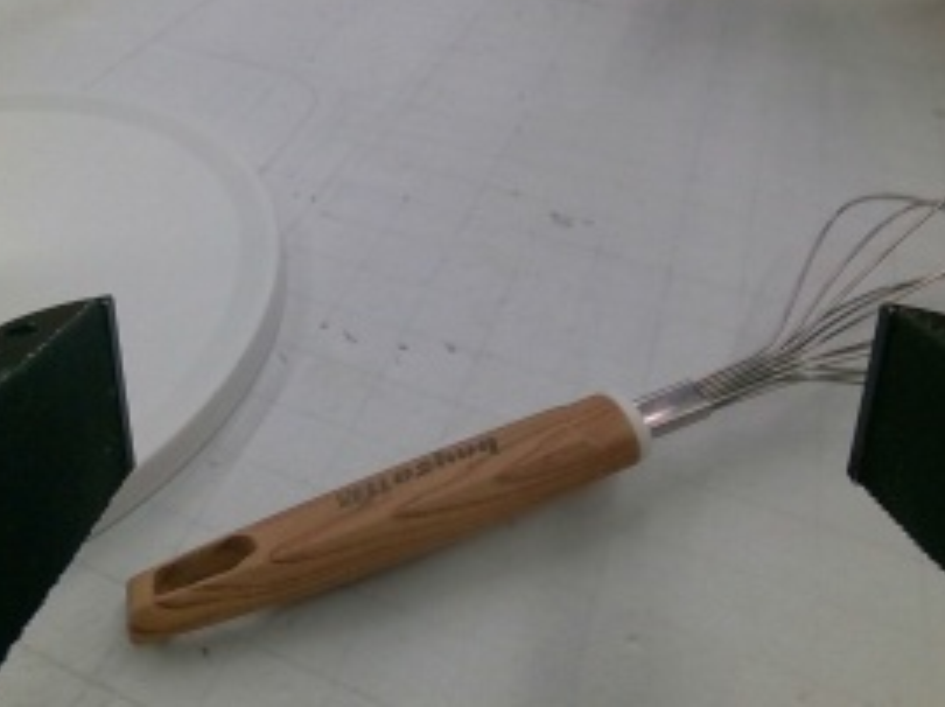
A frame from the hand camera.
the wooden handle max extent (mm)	121
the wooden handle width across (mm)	19
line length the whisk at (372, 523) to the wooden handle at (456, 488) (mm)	20
